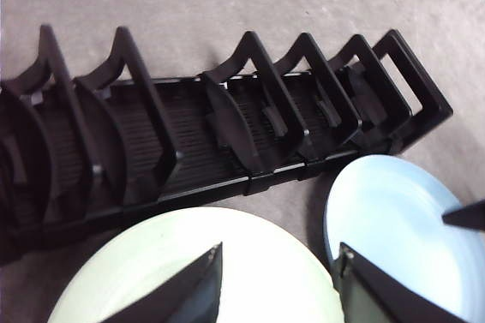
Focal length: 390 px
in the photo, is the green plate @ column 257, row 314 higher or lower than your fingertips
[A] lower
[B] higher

[A] lower

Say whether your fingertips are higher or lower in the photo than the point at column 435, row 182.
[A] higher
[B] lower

[B] lower

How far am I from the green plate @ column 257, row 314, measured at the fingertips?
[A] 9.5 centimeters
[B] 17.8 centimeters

[B] 17.8 centimeters

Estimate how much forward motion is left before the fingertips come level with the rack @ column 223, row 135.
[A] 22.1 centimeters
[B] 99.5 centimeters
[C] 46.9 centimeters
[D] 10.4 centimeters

[A] 22.1 centimeters

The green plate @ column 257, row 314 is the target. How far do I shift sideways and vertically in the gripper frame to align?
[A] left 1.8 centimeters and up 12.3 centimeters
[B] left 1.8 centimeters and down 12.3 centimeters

[B] left 1.8 centimeters and down 12.3 centimeters

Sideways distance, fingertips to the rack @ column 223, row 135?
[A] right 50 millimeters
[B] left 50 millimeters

[B] left 50 millimeters

